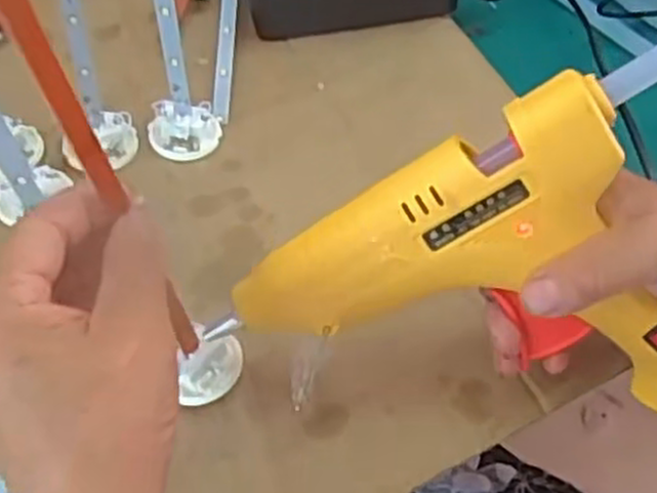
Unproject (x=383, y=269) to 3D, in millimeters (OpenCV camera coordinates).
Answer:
(22, 9, 318)

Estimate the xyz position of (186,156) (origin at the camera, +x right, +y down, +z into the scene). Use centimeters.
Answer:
(-7.9, -5.1, 46.0)

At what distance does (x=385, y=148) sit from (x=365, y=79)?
0.170ft

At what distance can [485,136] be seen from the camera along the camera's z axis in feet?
1.570

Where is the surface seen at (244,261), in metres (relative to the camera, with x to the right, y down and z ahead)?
(-0.042, 0.008, 0.416)

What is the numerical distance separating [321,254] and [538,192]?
9.1cm

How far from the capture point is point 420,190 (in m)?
0.305

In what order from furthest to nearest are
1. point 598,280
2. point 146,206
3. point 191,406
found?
1. point 146,206
2. point 191,406
3. point 598,280

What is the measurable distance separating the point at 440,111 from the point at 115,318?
0.926ft

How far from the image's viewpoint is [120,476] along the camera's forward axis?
0.786 ft

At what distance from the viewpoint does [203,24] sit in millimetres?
523

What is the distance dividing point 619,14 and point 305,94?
0.215 meters

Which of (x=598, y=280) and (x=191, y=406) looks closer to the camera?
(x=598, y=280)

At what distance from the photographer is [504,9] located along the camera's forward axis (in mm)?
527

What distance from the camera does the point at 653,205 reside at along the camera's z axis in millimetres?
306

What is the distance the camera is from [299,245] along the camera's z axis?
1.091 ft

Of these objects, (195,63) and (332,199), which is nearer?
(332,199)

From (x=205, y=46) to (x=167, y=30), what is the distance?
0.103m

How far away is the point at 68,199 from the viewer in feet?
0.919

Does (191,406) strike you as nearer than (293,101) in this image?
Yes

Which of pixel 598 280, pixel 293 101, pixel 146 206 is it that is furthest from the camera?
pixel 293 101

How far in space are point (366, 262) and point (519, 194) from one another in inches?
2.60

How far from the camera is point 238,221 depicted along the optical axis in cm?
43.1
